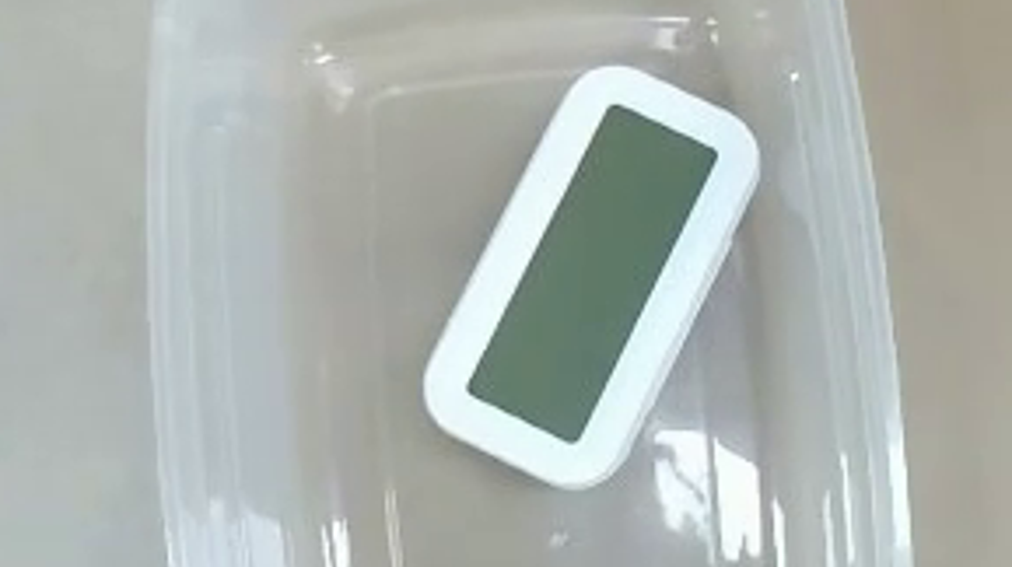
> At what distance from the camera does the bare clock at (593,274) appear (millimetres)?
Approximately 415 mm
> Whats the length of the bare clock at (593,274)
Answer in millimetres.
Approximately 138 mm
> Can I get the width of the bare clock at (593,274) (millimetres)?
Approximately 75 mm
